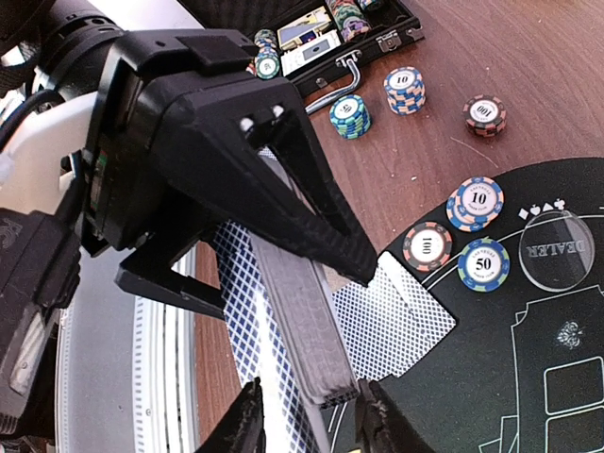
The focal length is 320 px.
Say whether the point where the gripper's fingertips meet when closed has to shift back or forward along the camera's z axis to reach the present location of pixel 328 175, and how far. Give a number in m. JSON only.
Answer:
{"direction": "forward", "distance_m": 0.023}

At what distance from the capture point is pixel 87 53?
0.087 metres

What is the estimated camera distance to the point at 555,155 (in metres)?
0.208

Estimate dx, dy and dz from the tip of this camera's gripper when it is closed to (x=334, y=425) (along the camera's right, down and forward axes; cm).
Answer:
(2.1, 11.0, 13.4)

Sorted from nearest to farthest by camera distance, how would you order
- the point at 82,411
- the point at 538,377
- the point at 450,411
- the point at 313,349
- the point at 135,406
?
the point at 313,349 < the point at 538,377 < the point at 450,411 < the point at 135,406 < the point at 82,411

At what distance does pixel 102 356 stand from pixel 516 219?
624 millimetres

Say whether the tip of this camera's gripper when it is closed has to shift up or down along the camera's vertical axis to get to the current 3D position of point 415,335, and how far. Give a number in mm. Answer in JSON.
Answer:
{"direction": "down", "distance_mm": 30}

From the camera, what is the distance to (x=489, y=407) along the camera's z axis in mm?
172

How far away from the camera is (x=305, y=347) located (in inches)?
3.04

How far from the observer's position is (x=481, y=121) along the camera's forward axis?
0.244 m

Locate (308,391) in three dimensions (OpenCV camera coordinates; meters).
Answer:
(0.000, 0.041, 0.071)

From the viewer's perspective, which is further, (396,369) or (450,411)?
(396,369)

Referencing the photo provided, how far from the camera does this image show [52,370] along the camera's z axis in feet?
2.304

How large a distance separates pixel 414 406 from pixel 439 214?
15.3cm

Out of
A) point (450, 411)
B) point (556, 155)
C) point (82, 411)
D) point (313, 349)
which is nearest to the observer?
point (313, 349)

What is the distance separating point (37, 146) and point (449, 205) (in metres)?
0.261

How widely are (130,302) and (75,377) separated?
0.288 meters

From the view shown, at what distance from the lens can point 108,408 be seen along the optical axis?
0.398m

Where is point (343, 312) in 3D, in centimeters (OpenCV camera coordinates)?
(3.1, 7.5, 26.1)

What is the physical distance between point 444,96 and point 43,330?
0.349 metres

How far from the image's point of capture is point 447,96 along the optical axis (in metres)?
0.287

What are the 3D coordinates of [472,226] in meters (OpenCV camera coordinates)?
(0.129, 0.002, 0.227)

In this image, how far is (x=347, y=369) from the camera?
0.078 m

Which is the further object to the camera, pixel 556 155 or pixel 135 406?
pixel 135 406

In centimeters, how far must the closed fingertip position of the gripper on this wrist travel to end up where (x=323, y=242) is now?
4.9

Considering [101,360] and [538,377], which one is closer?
[538,377]

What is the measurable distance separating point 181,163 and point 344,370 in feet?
0.221
